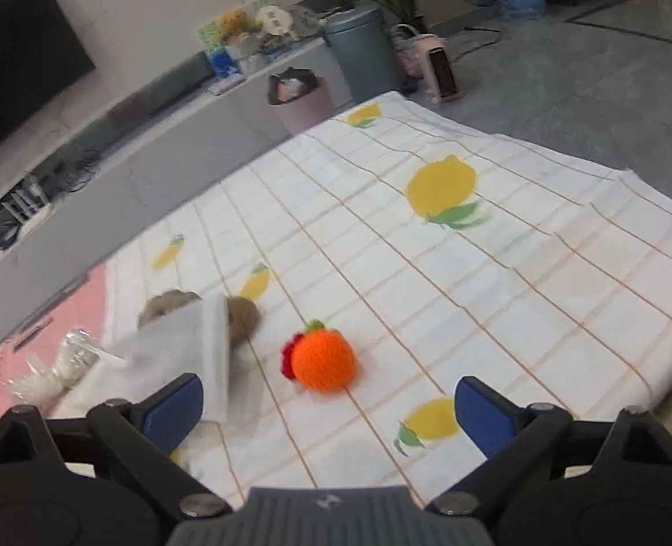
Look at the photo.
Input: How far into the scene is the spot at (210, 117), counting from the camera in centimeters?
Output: 156
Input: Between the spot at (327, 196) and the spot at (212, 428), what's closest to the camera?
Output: spot at (212, 428)
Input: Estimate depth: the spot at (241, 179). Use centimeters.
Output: 59
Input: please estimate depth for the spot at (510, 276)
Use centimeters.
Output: 29
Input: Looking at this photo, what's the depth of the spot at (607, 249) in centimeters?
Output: 27
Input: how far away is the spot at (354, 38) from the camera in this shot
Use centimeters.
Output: 142
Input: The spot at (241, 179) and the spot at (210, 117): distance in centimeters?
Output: 114
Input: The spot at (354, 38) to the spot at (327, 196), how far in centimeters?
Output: 124
